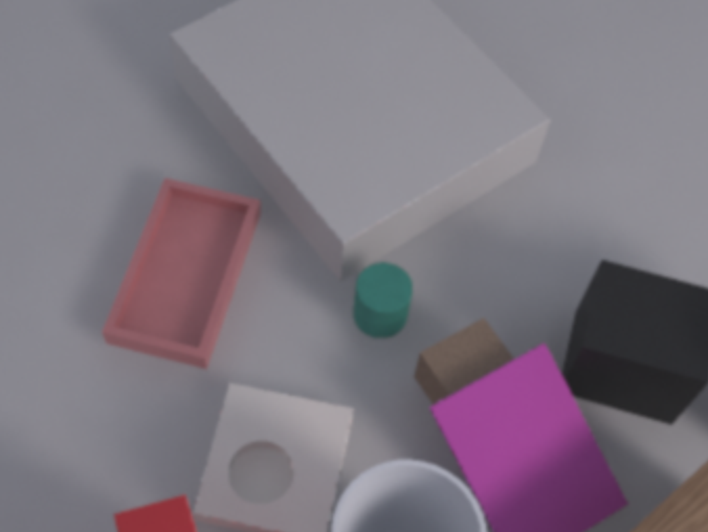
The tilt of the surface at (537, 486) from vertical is 66°.
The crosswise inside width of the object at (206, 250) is 6.0 centimetres.
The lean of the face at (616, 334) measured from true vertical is 90°.
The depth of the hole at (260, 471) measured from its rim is 1.3 centimetres.
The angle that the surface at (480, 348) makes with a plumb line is 90°.
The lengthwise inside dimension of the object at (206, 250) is 11.8 centimetres.
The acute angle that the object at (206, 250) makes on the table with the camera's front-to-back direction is 9°.
